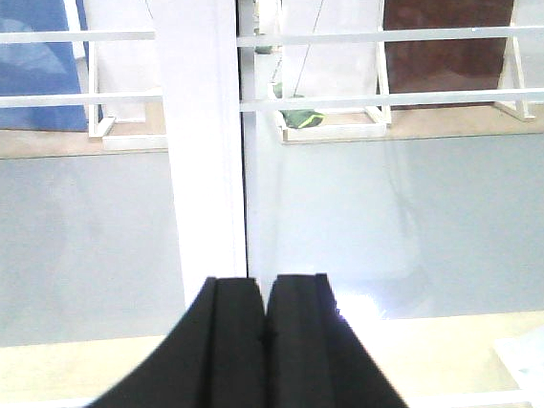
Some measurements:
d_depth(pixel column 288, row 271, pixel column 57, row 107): 13 centimetres
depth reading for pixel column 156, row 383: 8 centimetres
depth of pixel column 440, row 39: 47 centimetres
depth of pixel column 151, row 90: 49 centimetres
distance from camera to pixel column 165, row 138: 52 centimetres
